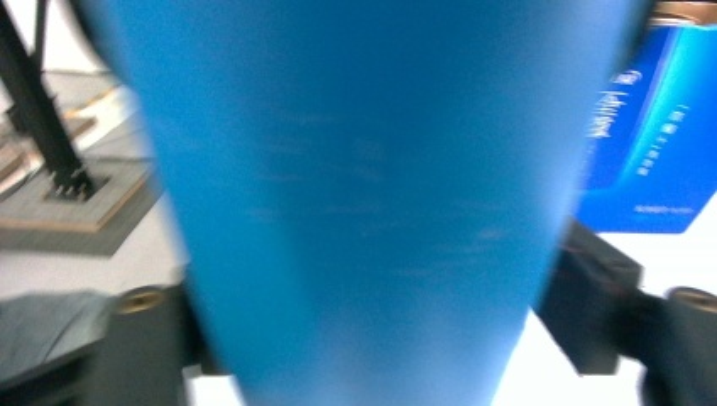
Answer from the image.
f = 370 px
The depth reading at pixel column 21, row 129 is 63.5 in.
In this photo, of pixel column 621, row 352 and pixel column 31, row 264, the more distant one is pixel column 31, row 264.
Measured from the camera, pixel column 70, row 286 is 42.3 in away.
